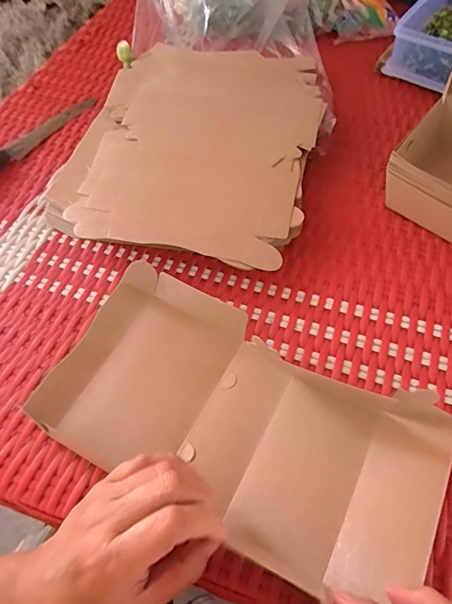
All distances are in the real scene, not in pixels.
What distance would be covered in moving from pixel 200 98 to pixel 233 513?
1.504ft

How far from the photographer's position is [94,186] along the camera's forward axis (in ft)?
1.41

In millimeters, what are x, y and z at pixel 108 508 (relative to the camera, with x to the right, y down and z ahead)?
(-64, 113, 231)

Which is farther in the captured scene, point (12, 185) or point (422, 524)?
point (12, 185)

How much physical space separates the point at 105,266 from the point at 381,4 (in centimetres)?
58.5

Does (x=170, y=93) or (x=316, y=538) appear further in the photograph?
(x=170, y=93)

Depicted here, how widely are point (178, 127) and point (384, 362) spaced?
339 millimetres

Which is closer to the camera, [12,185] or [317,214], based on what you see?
[317,214]

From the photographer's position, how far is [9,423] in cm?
32.3

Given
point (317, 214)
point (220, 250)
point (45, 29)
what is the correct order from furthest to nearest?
point (45, 29)
point (317, 214)
point (220, 250)

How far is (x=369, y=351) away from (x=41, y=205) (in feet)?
1.20

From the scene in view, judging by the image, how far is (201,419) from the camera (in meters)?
0.32

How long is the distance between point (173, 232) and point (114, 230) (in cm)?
5.6

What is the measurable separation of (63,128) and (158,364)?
0.37 meters

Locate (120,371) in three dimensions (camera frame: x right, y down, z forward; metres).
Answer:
(-0.085, 0.056, 0.341)

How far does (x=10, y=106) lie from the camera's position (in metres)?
0.56

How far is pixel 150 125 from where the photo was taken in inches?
19.12

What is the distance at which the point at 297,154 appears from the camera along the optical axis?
1.452ft

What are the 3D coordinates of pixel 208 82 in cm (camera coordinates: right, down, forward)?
(-2.2, -27.9, 53.7)

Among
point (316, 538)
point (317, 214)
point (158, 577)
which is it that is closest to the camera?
point (158, 577)

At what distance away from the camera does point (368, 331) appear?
1.179ft

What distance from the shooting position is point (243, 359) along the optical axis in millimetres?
348

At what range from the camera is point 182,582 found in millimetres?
237
